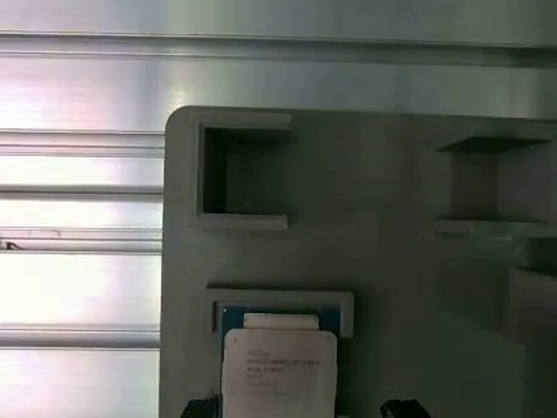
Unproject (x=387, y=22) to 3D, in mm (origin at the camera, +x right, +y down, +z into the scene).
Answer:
(45, -77, 215)

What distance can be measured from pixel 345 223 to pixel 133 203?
0.087 meters

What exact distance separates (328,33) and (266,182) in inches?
2.63

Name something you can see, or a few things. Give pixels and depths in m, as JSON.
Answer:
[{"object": "cpu", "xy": [278, 376], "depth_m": 0.193}]

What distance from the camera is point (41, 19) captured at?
8.20 inches

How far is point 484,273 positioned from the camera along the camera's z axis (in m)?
0.211

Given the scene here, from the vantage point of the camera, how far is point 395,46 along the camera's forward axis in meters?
0.216

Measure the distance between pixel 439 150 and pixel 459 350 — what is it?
0.269ft

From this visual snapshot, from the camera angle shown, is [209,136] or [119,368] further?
[119,368]

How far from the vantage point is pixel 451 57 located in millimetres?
217

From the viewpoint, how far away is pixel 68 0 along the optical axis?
0.209m

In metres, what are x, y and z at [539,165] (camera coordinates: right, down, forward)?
(0.090, -0.015, 0.180)

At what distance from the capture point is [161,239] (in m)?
0.212

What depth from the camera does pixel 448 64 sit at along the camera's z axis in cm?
21.7

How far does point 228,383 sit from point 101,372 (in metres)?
0.058

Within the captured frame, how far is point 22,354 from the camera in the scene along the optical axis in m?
0.210

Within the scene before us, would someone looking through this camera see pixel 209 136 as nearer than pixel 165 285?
Yes
